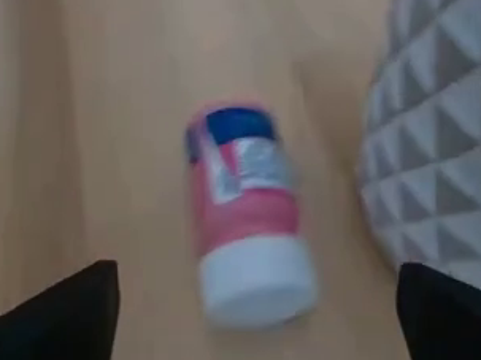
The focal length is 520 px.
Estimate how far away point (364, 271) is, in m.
0.20
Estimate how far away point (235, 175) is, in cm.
17.6
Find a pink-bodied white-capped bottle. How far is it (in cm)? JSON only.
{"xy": [259, 281], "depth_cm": 16.0}
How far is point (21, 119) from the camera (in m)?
0.25
